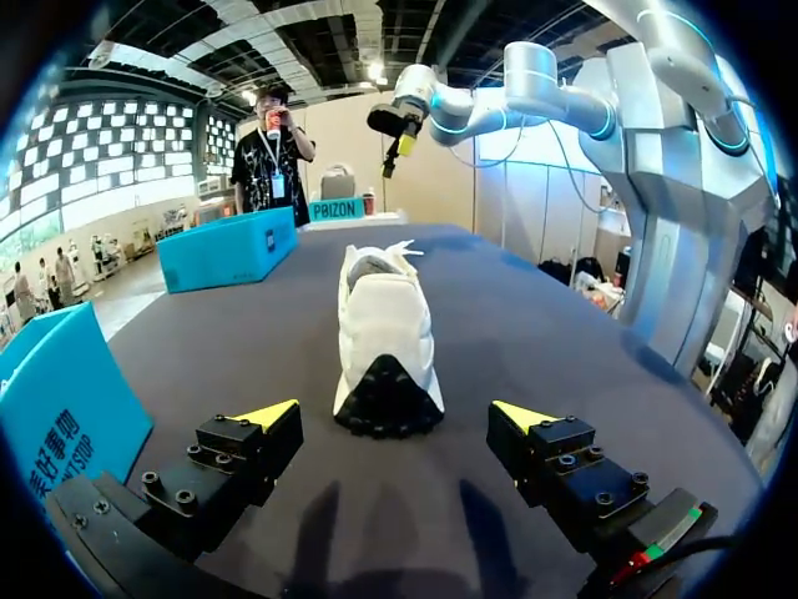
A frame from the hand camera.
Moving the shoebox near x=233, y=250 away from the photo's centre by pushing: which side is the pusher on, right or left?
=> right
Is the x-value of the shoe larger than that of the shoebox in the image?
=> yes
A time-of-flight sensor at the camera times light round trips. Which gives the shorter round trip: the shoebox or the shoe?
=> the shoe
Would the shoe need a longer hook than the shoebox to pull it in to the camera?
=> no
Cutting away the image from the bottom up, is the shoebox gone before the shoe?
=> no
